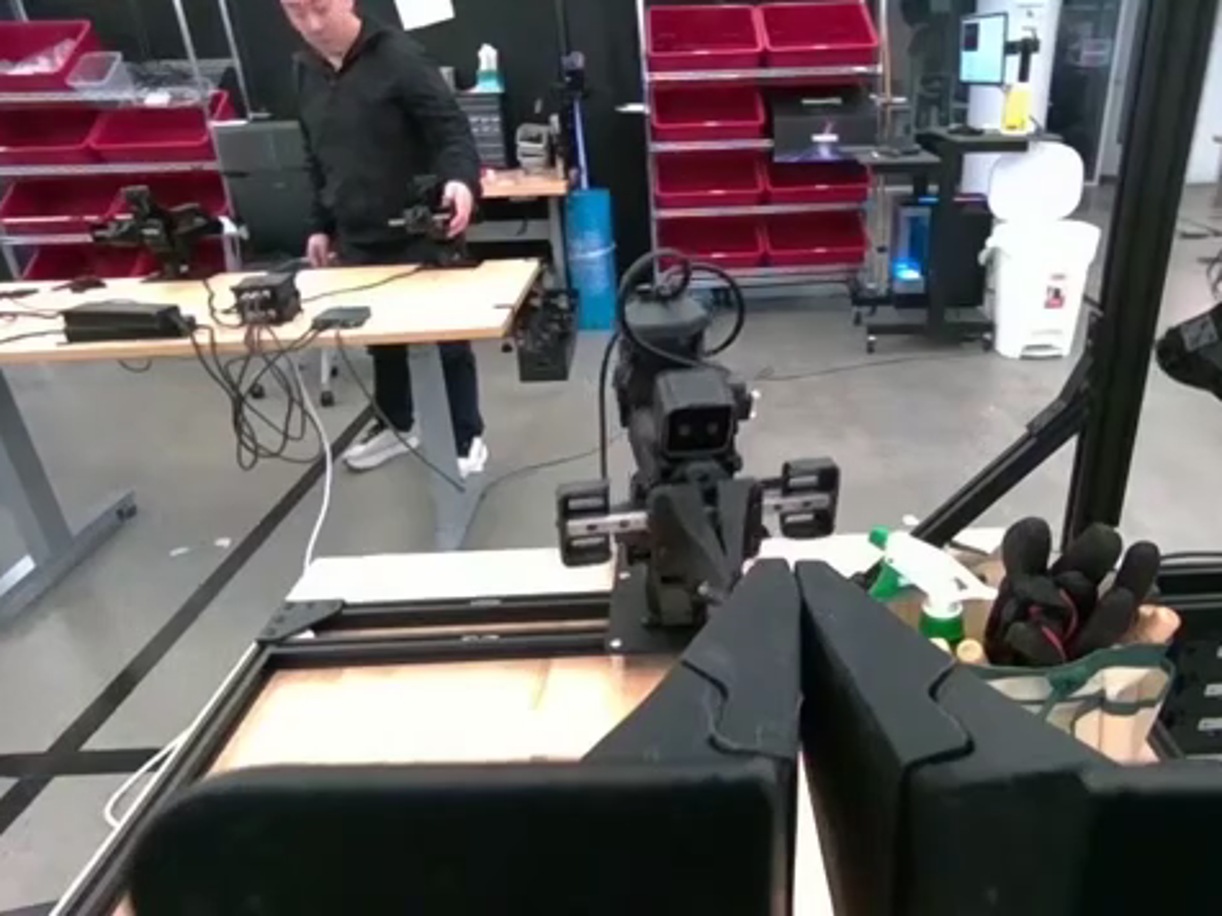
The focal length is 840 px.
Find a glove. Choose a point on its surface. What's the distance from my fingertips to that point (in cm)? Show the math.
Where the fingertips would meet: pixel (796, 605), depth: about 11.0 cm
Glove: pixel (1058, 618), depth: about 51.2 cm
Forward = object depth - fingertip depth = 51.2 - 11.0 = 40.2 cm
Right of the fingertips: about 19.9 cm
Down from the fingertips: about 7.9 cm
Straight-line distance = sqrt(forward^2 + right^2 + down^2) = sqrt(40.2^2 + 19.9^2 + 7.9^2) = 45.5 cm
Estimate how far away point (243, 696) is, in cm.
69.7
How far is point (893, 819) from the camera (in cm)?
6.3
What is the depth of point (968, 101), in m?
3.995
